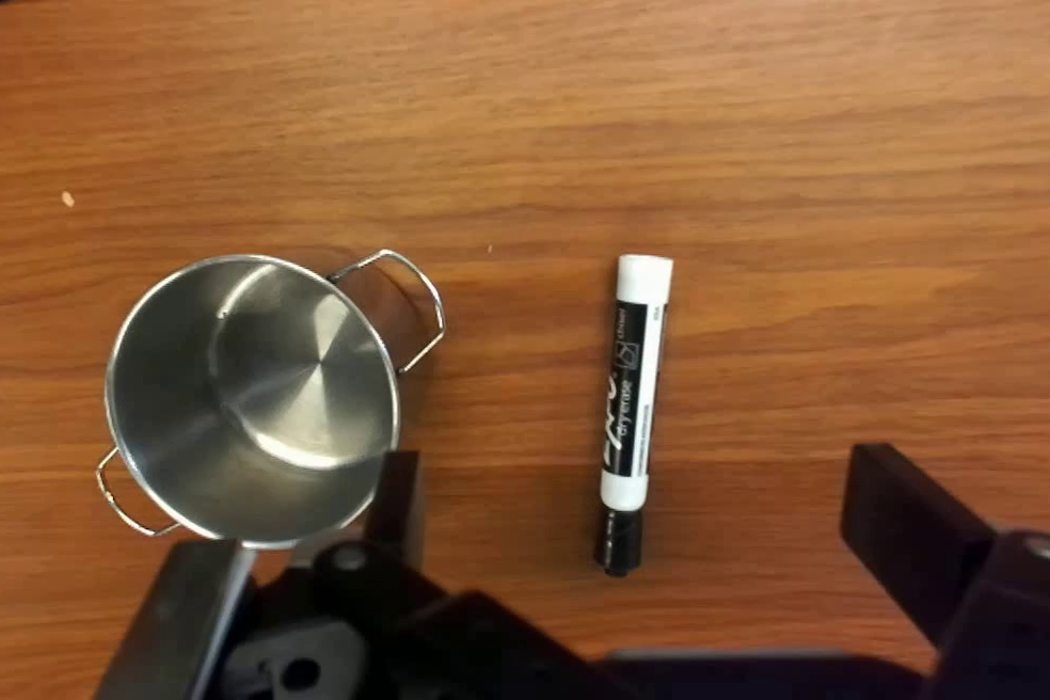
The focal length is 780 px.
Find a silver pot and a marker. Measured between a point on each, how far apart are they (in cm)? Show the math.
Silver pot: at (252, 398), depth ≈ 31.9 cm
Marker: at (646, 270), depth ≈ 27.4 cm
Gap in the image plane ≈ 15.9 cm
Depth gap = 31.9 - 27.4 = 4.5 cm
Straight-line distance = sqrt(gap in the image plane^2 + depth gap^2) = sqrt(15.9^2 + 4.5^2) = 16.5 cm
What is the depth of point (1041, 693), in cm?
8.0
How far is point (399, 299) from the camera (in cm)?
30.3
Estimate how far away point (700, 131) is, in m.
0.28
